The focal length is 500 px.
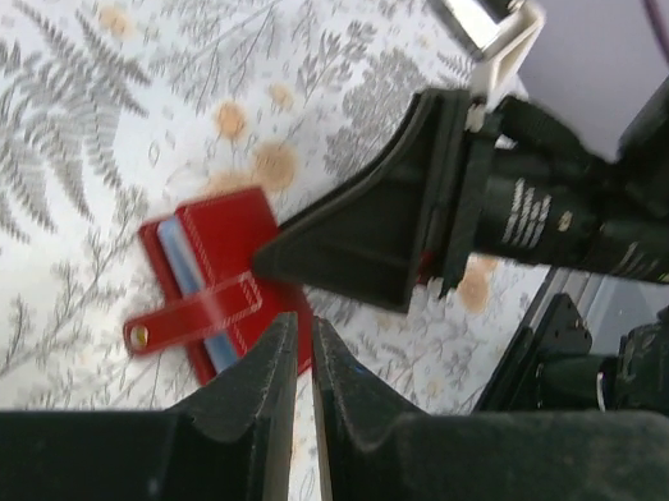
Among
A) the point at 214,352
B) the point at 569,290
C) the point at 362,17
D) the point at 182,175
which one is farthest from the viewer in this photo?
the point at 569,290

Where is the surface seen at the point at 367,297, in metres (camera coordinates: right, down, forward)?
(0.016, 0.022, 0.241)

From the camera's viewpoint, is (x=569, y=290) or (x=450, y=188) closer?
(x=450, y=188)

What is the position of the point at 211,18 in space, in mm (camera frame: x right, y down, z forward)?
(-76, -143, 307)

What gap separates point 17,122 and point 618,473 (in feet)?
0.881

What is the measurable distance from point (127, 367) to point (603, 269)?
237mm

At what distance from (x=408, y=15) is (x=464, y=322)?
0.263m

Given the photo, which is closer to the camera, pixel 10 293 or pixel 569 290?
pixel 10 293

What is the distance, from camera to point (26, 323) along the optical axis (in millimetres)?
215

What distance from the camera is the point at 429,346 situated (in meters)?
0.378

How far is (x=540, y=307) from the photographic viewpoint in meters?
0.482

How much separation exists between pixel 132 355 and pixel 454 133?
18.3 centimetres

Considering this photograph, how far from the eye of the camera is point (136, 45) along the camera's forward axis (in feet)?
0.895

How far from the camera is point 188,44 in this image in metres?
0.294

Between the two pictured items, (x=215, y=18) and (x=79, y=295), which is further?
(x=215, y=18)

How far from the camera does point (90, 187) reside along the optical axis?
24.4 cm

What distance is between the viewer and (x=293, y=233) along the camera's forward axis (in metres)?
0.244

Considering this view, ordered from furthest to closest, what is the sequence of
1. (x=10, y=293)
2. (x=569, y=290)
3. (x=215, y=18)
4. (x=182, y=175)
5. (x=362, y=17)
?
(x=569, y=290), (x=362, y=17), (x=215, y=18), (x=182, y=175), (x=10, y=293)

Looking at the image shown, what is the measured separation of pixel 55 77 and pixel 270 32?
0.145 m

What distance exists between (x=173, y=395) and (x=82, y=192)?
0.112m

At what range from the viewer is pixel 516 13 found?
0.224m

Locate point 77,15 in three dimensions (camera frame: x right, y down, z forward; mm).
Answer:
(-134, -122, 255)

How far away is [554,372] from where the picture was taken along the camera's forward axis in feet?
1.415
